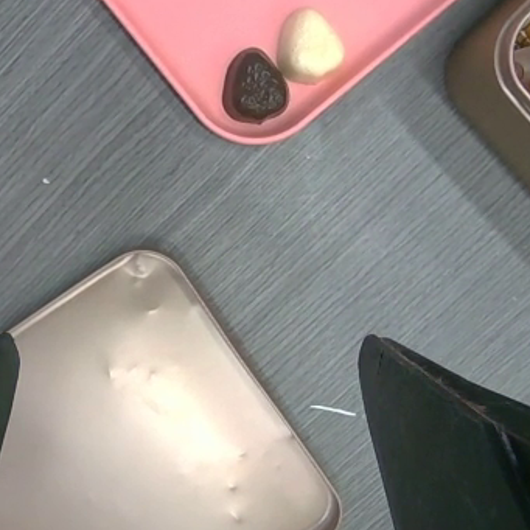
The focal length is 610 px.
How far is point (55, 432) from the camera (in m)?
0.320
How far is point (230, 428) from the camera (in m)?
0.319
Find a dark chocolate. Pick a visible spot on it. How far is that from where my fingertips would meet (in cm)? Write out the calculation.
Where the fingertips would meet: pixel (186, 347), depth ≈ 14.9 cm
Dark chocolate: pixel (252, 84), depth ≈ 27.2 cm
Forward = object depth - fingertip depth = 27.2 - 14.9 = 12.3 cm
Right of the fingertips ≈ 2.7 cm
Down from the fingertips ≈ -10.2 cm
Straight-line distance = √(forward² + right² + down²) = √(12.3² + 2.7² + (-10.2)²) = 16.2 cm
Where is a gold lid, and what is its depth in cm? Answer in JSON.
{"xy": [153, 487], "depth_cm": 32.5}
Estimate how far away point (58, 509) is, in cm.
32.9
